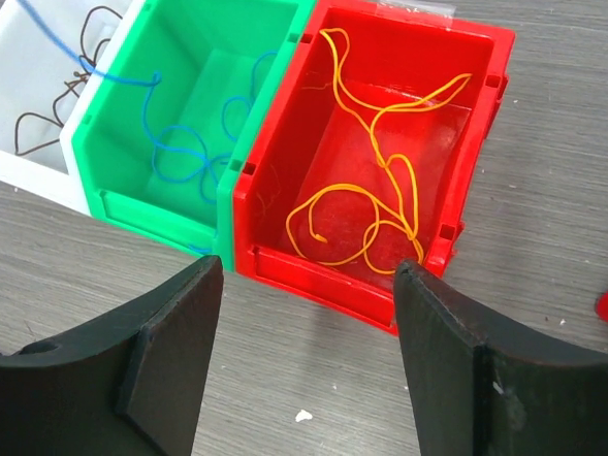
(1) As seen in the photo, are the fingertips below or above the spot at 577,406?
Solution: above
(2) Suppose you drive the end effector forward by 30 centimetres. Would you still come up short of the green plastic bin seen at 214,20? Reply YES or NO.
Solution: NO
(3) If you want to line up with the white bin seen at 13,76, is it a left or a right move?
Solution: left
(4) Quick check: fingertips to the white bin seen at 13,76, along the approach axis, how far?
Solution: around 0.226 metres
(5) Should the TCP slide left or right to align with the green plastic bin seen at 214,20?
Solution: left
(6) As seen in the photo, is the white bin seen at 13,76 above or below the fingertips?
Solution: above
